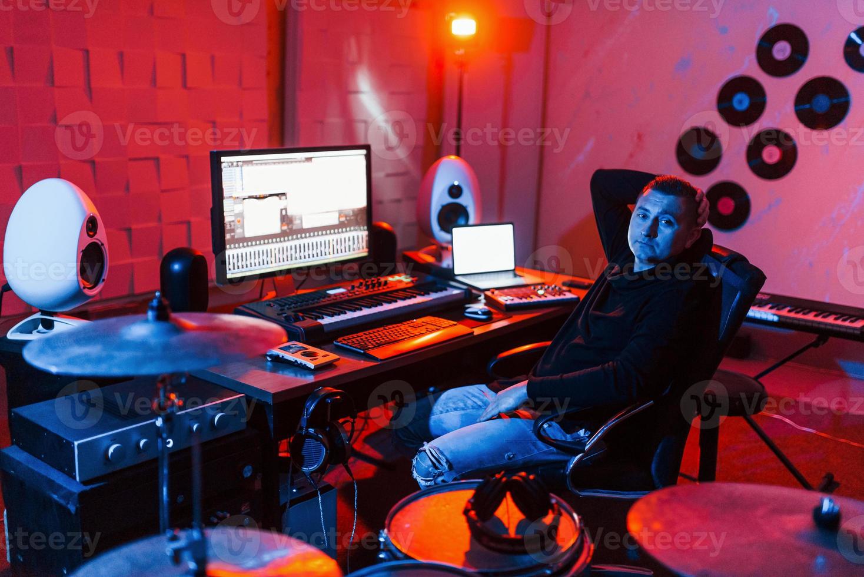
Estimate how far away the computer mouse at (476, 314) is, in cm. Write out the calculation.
Opposite edges: (463, 313), (493, 314)
Actual span ≈ 10.9 cm
Span in the image = √((493 − 463)² + (314 − 313)²) = 30 px
Focal length ≈ 780 px
Depth = focal length × actual span / span in the image = 780 × 10.9 / 30 = 283.4 cm
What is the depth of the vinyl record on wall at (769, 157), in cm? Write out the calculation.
Opposite edges: (746, 154), (798, 154)
Actual span ≈ 29.2 cm
Span in the image = 798 − 746 = 52 px
Depth = focal length × actual span / span in the image = 780 × 29.2 / 52 = 438.0 cm
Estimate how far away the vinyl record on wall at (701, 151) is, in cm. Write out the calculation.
Opposite edges: (698, 126), (698, 176)
Actual span ≈ 29.1 cm
Span in the image = 176 − 126 = 50 px
Depth = focal length × actual span / span in the image = 780 × 29.1 / 50 = 454.0 cm
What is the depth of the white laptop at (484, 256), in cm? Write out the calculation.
Opposite edges: (454, 277), (524, 278)
Actual span ≈ 30.3 cm
Span in the image = √((524 − 454)² + (278 − 277)²) = 70 px
Depth = focal length × actual span / span in the image = 780 × 30.3 / 70 = 337.6 cm
